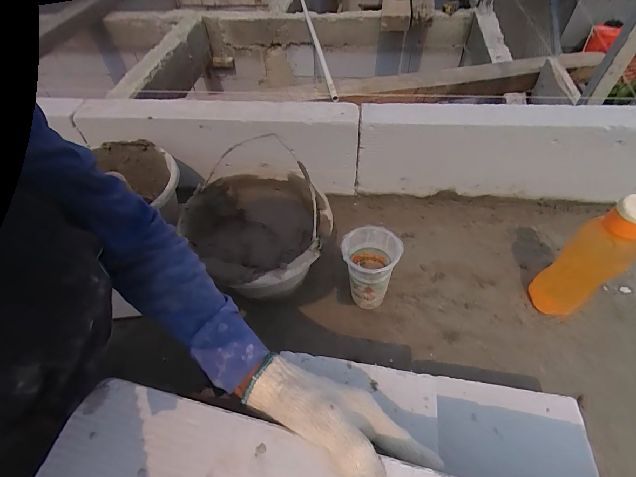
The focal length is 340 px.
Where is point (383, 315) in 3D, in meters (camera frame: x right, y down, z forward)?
(0.120, 0.143, 0.627)

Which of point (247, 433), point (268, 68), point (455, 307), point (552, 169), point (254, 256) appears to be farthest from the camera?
point (268, 68)

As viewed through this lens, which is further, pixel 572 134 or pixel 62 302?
pixel 572 134

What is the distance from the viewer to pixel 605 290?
634 millimetres

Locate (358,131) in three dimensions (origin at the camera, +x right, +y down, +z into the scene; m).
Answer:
(0.079, -0.209, 0.660)

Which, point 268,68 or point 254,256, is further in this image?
point 268,68

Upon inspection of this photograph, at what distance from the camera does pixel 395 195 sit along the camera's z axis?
30.57 inches

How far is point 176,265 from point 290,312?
307mm

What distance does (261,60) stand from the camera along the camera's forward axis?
176.8cm

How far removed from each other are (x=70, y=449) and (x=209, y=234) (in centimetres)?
34.1

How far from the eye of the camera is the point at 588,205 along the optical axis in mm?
751

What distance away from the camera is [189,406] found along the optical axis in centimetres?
32.1

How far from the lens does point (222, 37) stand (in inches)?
65.12

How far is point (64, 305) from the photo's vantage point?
23.0cm

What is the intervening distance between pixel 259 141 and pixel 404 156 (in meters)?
0.30

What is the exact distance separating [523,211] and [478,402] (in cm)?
48.6

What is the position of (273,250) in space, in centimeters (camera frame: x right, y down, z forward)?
(-7.4, 2.1, 57.4)

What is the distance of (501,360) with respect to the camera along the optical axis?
22.30 inches

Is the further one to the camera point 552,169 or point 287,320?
point 552,169

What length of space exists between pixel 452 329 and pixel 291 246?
1.058ft

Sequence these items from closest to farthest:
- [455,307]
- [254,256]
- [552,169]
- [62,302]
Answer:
1. [62,302]
2. [254,256]
3. [455,307]
4. [552,169]

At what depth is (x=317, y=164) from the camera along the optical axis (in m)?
0.74

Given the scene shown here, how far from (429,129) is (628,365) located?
1.700 feet
